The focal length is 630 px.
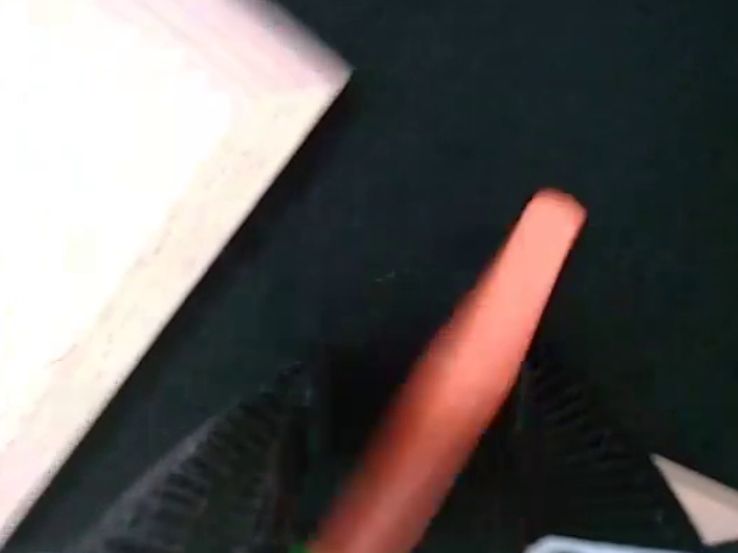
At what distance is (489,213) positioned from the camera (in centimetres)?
10.9

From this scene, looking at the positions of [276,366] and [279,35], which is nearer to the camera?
[279,35]

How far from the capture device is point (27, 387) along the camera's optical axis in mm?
120

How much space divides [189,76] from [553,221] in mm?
63

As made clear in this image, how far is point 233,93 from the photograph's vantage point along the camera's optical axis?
3.98 inches

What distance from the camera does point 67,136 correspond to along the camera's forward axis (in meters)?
0.104

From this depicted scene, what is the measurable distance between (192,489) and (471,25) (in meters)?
0.081

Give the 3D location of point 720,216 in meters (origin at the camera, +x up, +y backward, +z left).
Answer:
(0.011, -0.108, -0.061)

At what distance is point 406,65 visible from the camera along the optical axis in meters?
0.101

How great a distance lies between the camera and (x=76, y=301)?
0.114 metres

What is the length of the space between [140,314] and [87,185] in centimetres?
2.3

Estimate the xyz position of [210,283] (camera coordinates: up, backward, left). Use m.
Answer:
(-0.001, -0.115, 0.028)

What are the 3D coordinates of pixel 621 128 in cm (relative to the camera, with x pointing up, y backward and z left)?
(2.5, -10.3, -4.2)

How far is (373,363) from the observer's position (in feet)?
0.393

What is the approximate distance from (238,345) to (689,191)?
0.085 metres

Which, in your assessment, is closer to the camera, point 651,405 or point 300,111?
point 300,111

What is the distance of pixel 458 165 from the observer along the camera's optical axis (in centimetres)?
10.6

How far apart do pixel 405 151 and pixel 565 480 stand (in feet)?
0.188

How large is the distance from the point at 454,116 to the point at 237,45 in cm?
3.5

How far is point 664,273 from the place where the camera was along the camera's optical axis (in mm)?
112
